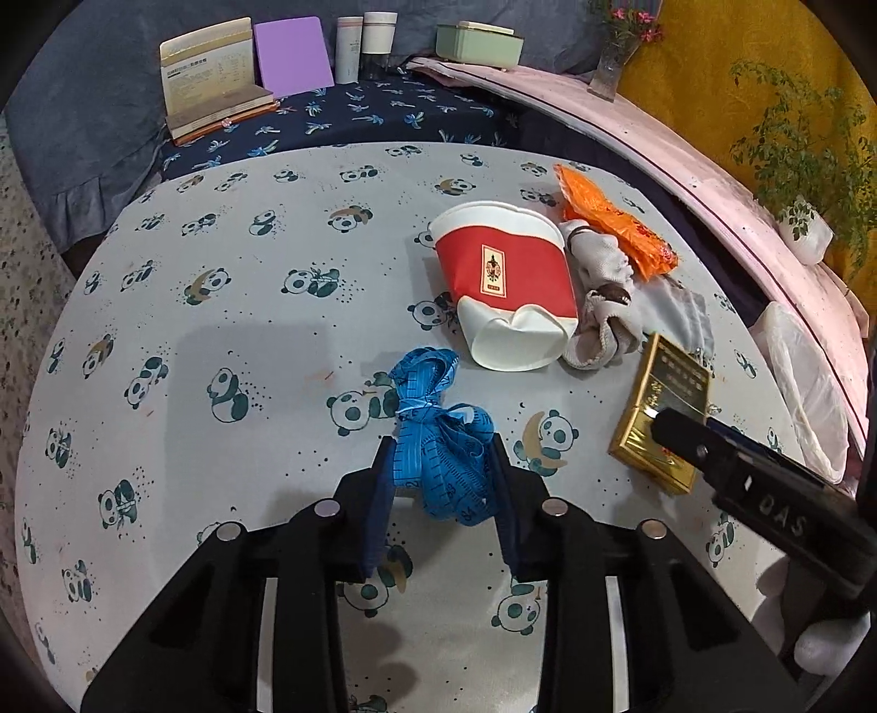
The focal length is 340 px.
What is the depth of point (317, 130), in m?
0.399
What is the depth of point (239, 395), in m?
0.146
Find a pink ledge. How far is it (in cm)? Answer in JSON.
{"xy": [630, 137], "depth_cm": 40.0}
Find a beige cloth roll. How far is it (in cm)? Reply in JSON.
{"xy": [600, 290], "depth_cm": 18.2}
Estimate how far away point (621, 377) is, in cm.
18.2
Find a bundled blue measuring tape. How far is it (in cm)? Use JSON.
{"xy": [438, 439], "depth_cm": 11.2}
